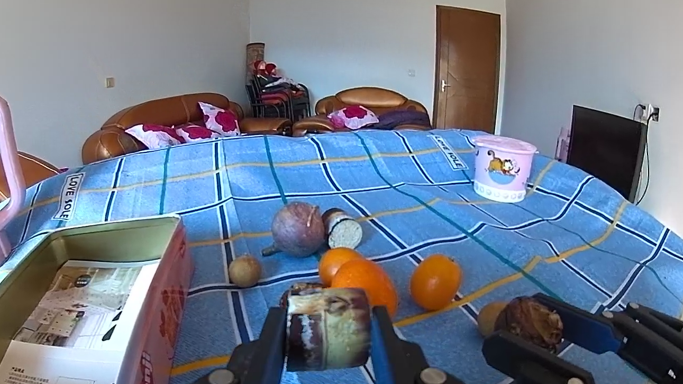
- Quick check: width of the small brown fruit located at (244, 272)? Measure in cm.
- 2.5 centimeters
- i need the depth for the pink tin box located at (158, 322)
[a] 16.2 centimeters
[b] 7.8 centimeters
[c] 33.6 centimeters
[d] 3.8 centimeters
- a
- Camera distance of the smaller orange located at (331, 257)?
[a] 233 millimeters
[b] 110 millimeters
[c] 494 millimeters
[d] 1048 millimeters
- a
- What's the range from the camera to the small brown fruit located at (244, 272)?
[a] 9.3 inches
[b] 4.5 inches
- a
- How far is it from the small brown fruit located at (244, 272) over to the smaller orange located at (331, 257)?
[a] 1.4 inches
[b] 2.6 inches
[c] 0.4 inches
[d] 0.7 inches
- b
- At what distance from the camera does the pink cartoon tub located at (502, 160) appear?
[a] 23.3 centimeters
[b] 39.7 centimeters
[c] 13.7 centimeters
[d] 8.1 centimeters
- b
